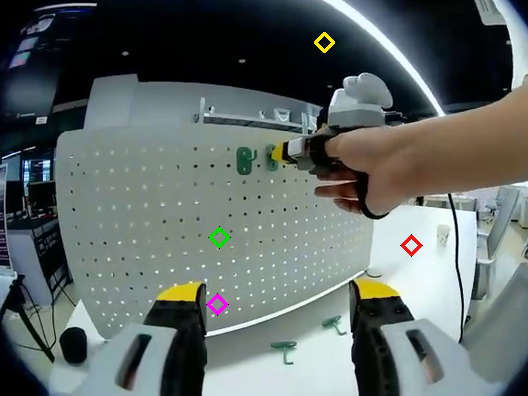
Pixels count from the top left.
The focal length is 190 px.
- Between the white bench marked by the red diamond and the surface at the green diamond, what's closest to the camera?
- The surface at the green diamond, I think.
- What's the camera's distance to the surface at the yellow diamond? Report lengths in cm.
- Estimated at 178.5 cm.
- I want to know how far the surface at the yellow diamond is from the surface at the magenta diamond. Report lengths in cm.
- 275.8 cm
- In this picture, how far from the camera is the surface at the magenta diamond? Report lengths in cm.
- Maybe 29.9 cm.
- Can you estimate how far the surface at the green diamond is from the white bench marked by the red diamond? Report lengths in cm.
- 78.8 cm or so.
